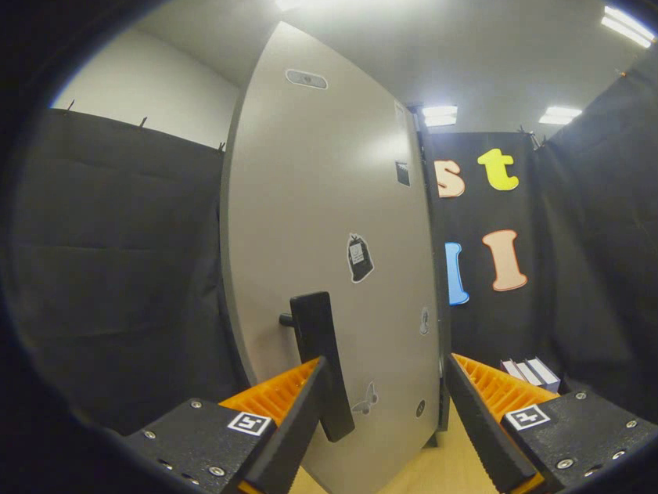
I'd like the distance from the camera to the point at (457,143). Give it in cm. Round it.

The camera is 121 centimetres from the point at (457,143).

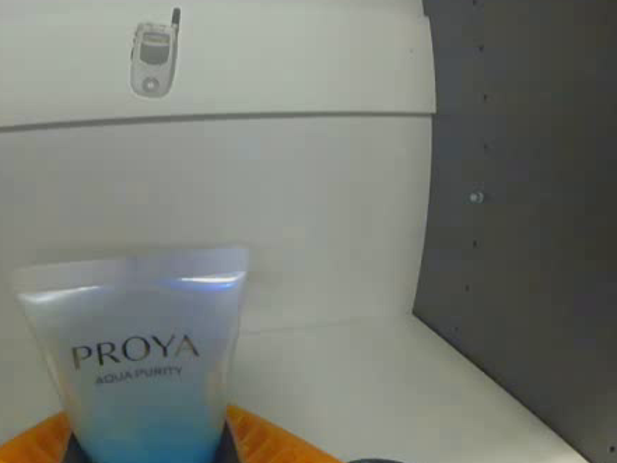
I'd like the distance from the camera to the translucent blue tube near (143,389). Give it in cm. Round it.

The camera is 9 centimetres from the translucent blue tube near (143,389).

